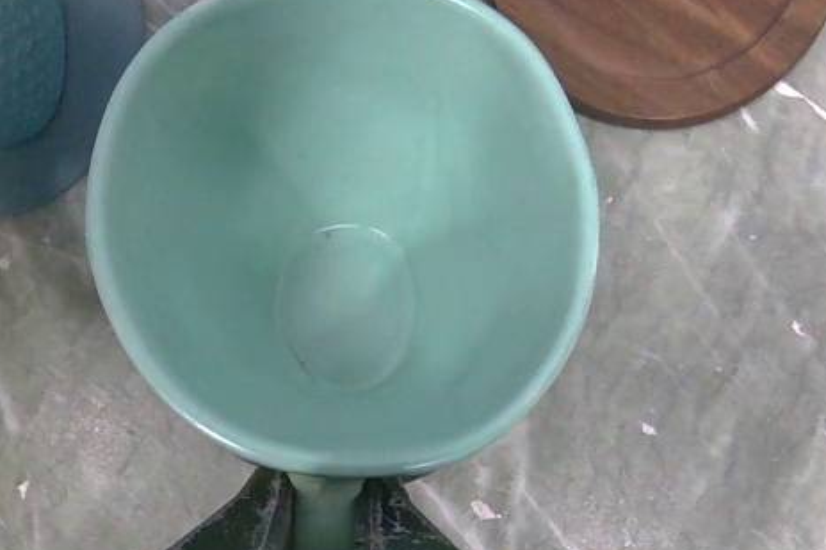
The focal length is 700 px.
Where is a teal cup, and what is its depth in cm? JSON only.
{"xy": [342, 196], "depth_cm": 16.2}
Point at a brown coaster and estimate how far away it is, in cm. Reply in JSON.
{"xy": [655, 36], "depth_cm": 17.4}
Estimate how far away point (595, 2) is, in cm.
17.5
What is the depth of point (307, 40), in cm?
13.5
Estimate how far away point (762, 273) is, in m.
0.182
